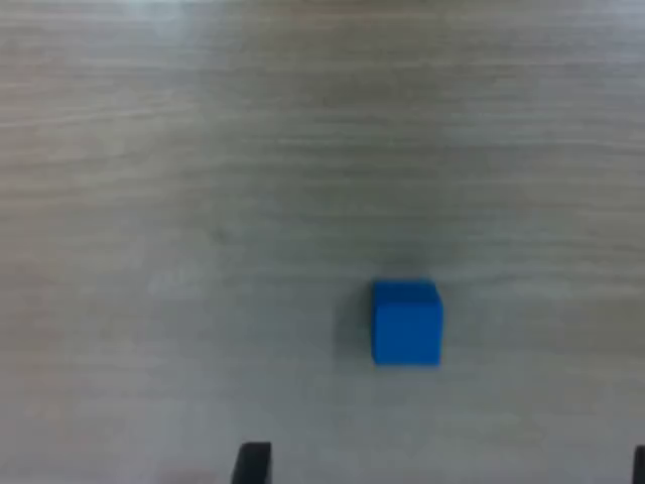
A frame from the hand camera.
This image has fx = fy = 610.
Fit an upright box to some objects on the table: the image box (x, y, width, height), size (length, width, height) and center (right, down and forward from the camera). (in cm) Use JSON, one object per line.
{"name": "blue cube", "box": [372, 279, 70, 87], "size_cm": [2.6, 2.5, 3.1], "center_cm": [3.3, 3.1, 24.7]}

